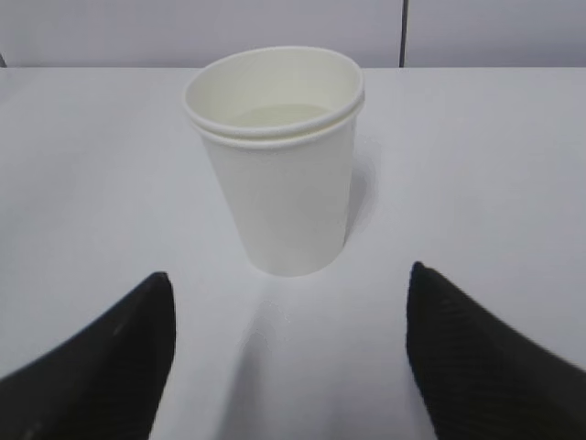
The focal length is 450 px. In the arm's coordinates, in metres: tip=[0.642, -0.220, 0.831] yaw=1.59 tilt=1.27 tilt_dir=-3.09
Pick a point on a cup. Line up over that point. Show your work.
Cup: pixel (273, 110)
Where the gripper would land: (305, 417)
Gap right in the image ≈ -0.007 m
Gap up in the image ≈ 0.119 m
Image right, in the arm's axes = (cos(yaw), sin(yaw)) = (cos(1.59), sin(1.59)) = (-0.019, 1.000)
Image up, in the arm's axes = (-sin(yaw), cos(yaw)) = (-1.000, -0.019)
Move = gap right × image right + gap up × image up = -0.007 × (-0.019, 1.000) + 0.119 × (-1.000, -0.019) = (-0.119, -0.009) m
Goal = tip + move = (0.642, -0.220) + (-0.119, -0.009) = (0.523, -0.229) m
Distance to move = √((-0.119)² + (-0.009)²) = 0.119 m
Lined up before moving (within 0.02 m)? 0.119 ≥ 0.02, so no
